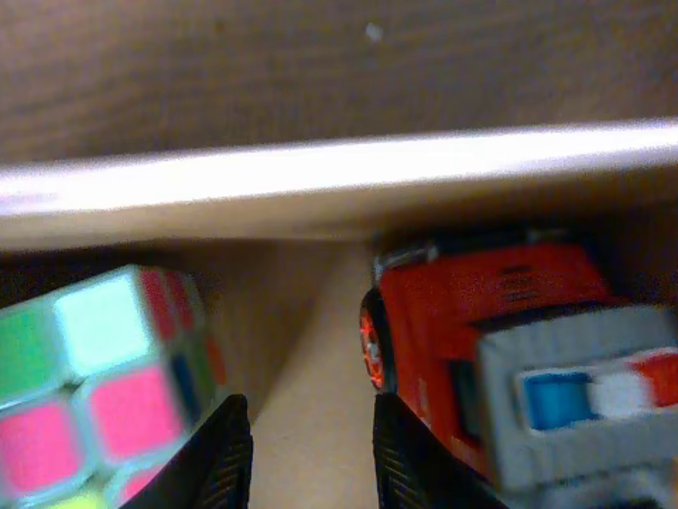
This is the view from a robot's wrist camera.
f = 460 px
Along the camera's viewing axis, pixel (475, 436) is 8.9 centimetres out.
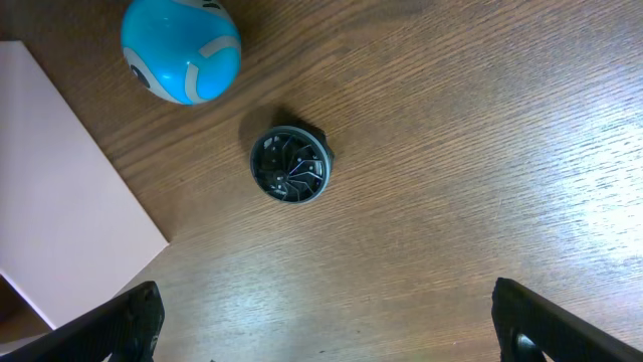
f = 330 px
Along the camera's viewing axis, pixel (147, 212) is 28.1 centimetres out.
